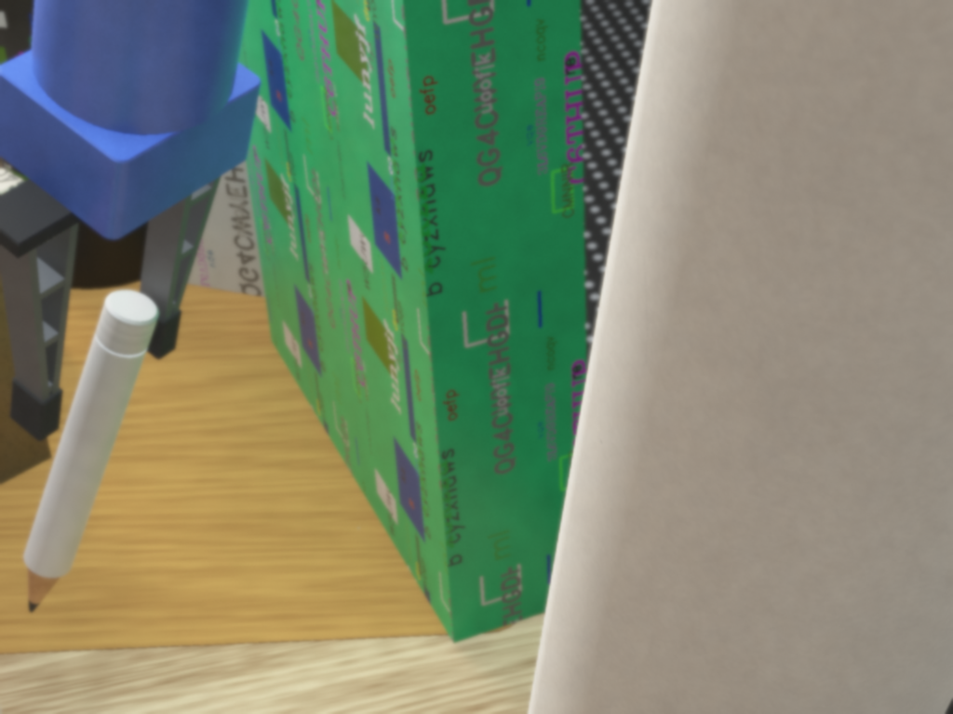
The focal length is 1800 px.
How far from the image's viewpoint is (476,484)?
0.63m

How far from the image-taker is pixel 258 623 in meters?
0.69

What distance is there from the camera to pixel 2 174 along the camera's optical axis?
0.80 meters

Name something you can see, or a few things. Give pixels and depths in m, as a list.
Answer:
- marker (88, 438): 0.618 m

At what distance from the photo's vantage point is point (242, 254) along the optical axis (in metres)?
0.86

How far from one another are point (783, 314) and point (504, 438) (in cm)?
46.8

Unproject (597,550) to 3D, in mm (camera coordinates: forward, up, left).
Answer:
(208, -22, -14)

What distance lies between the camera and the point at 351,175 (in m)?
0.63

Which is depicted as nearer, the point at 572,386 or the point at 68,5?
the point at 68,5

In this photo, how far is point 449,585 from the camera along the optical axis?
65.4cm

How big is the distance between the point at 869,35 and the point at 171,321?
49.0 centimetres

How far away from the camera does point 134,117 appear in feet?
1.60

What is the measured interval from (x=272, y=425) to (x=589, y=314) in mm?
1410

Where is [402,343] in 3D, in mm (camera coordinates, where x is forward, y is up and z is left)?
(624, 5, 26)

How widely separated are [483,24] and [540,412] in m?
0.15

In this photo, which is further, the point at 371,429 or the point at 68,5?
the point at 371,429

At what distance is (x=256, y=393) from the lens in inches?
31.76

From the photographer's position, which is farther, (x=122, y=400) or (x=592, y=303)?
(x=592, y=303)
